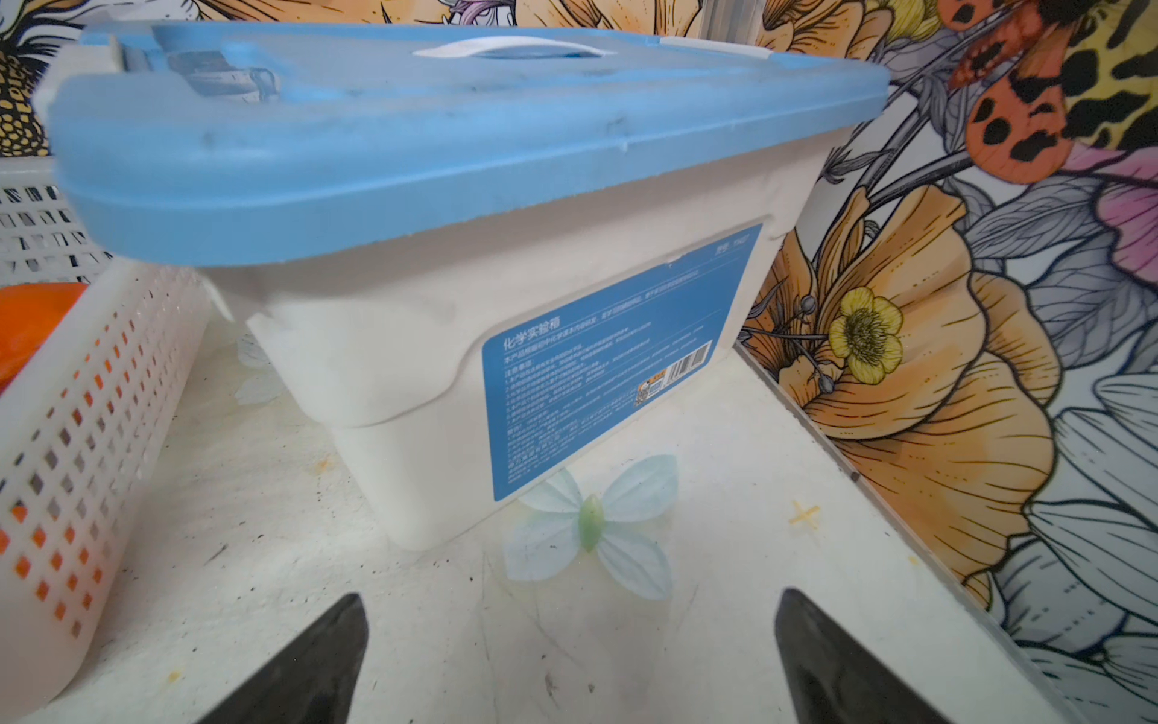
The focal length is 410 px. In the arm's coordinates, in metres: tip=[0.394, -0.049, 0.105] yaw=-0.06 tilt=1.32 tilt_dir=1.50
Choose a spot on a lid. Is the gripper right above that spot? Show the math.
Lid: at (267, 142)
Going straight down, the gripper lands at: (561, 719)
Gap right in the picture ≈ -0.055 m
Gap up in the picture ≈ 0.038 m
Picture right, in the arm's axes = (cos(yaw), sin(yaw)) = (cos(-0.06), sin(-0.06)) = (0.998, -0.060)
Picture up, in the arm's axes = (-sin(yaw), cos(yaw)) = (0.060, 0.998)
Move = gap right * picture right + gap up * picture up = -0.055 * (0.998, -0.060) + 0.038 * (0.060, 0.998) = (-0.053, 0.041) m
Goal = tip + move = (0.394, -0.049) + (-0.053, 0.041) = (0.341, -0.008) m
Length of the move = sqrt((-0.053)^2 + 0.041^2) = 0.067 m
Lined up (within 0.02 m)? 0.067 >= 0.02, so no
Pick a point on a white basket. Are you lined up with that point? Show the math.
White basket: at (90, 400)
Going straight down, the gripper lands at: (561, 719)
Gap right in the picture ≈ -0.202 m
Gap up in the picture ≈ 0.082 m
Picture right, in the arm's axes = (cos(yaw), sin(yaw)) = (cos(-0.06), sin(-0.06)) = (0.998, -0.060)
Picture up, in the arm's axes = (-sin(yaw), cos(yaw)) = (0.060, 0.998)
Move = gap right * picture right + gap up * picture up = -0.202 * (0.998, -0.060) + 0.082 * (0.060, 0.998) = (-0.197, 0.094) m
Goal = tip + move = (0.394, -0.049) + (-0.197, 0.094) = (0.197, 0.045) m
Length of the move = sqrt((-0.197)^2 + 0.094^2) = 0.218 m
Lined up (within 0.02 m)? 0.218 >= 0.02, so no
